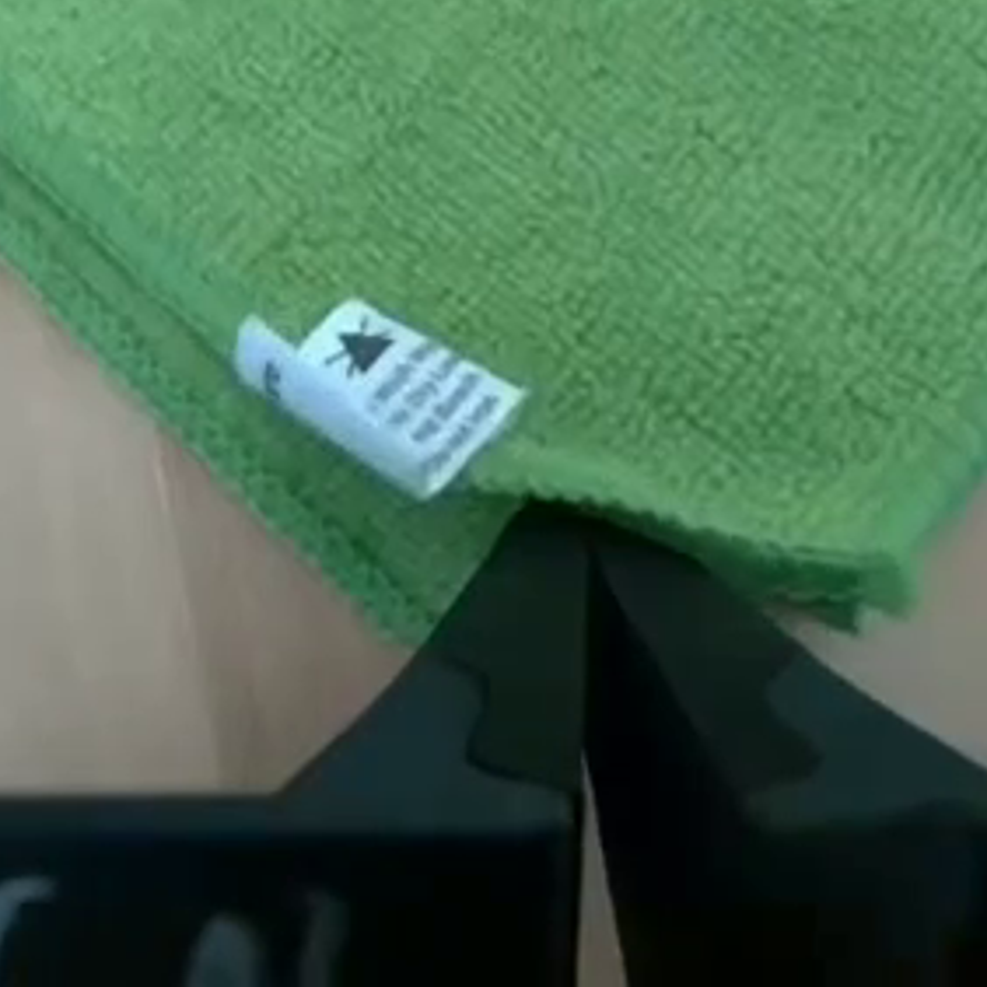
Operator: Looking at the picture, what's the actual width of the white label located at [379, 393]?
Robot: 1.3 cm
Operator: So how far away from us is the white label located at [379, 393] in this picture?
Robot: 10.5 cm
